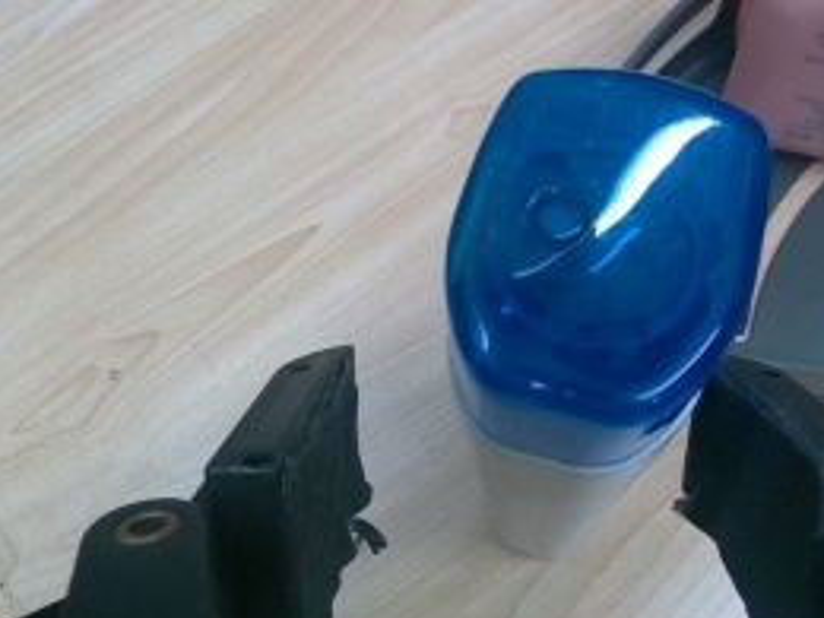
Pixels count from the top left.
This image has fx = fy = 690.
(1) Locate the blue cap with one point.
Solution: <600, 267>
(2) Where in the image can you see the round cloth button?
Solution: The camera can't see the round cloth button from here.
